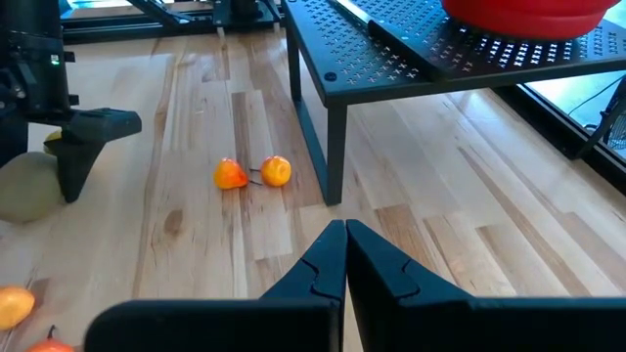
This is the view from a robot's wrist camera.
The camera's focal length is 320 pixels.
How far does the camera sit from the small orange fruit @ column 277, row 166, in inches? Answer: 13.0in
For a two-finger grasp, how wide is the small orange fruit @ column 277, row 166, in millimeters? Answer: 32mm
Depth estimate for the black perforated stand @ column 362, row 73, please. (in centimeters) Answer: 24.6cm
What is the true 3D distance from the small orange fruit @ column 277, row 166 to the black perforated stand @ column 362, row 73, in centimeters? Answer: 13.4cm
